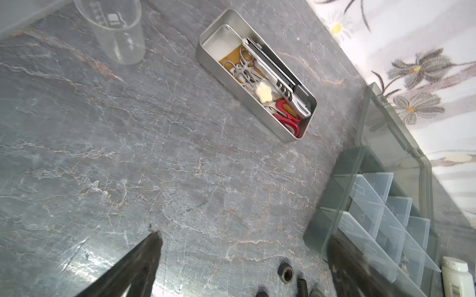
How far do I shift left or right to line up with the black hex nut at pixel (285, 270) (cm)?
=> 6.2 right
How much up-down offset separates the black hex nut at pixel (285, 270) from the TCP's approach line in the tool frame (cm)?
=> 17.1 down
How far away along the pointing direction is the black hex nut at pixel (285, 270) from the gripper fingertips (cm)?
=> 7.7
